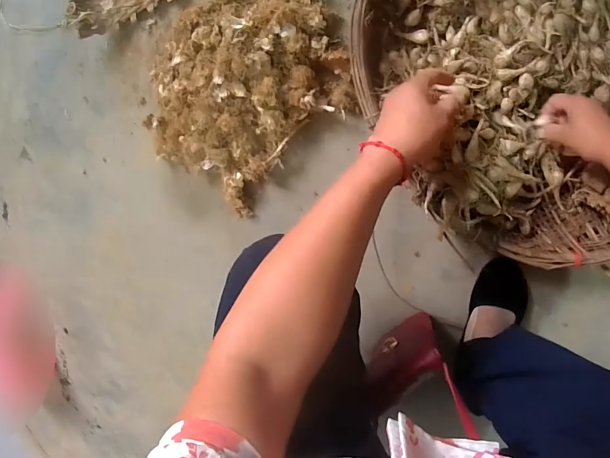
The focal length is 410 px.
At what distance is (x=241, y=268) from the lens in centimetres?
40.2

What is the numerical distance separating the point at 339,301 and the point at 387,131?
153 millimetres

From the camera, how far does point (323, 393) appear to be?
42.9 centimetres

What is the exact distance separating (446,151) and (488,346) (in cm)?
26.8

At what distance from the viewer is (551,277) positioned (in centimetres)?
53.8

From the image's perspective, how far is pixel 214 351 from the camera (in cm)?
29.2

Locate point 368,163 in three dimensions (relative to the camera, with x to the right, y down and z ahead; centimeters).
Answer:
(5.2, -5.4, 33.6)

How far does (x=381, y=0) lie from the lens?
501 millimetres

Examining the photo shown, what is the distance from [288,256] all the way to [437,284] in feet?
1.103

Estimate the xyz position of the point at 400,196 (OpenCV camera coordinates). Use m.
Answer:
(0.135, -0.046, 0.569)

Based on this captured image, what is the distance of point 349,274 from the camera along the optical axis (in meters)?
0.330

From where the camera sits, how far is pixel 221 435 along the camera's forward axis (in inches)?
8.84

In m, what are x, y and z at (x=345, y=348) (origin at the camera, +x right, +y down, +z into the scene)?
(0.042, 0.132, 0.439)

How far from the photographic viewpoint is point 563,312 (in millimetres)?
546

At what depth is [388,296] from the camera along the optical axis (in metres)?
0.594
